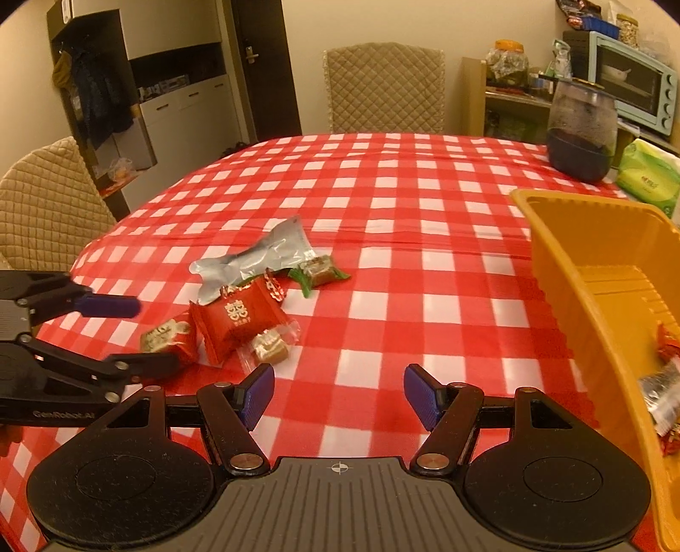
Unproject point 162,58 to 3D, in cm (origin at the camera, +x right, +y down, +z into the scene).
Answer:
(-137.2, -183.7, 167.9)

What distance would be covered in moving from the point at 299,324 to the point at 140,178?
7.162 feet

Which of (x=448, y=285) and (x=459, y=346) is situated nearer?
(x=459, y=346)

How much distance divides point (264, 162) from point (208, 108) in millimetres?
2454

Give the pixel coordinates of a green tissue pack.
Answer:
(646, 179)

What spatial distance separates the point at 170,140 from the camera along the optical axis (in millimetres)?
1942

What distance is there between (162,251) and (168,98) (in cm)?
229.2

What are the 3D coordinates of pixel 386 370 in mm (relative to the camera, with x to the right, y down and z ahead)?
(30, 48, 196)

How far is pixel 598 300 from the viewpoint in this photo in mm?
208

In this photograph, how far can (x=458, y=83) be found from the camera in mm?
1013

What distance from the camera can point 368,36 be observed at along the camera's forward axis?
0.971 metres

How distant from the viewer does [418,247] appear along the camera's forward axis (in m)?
0.280

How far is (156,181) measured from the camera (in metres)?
1.907

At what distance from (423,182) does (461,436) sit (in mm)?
367

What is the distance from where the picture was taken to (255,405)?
0.329 ft

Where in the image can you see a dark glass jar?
(582, 126)

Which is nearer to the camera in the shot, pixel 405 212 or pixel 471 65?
pixel 405 212

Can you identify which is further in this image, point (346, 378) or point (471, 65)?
point (471, 65)

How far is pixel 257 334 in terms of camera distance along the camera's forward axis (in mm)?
213

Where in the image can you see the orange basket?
[553, 262]
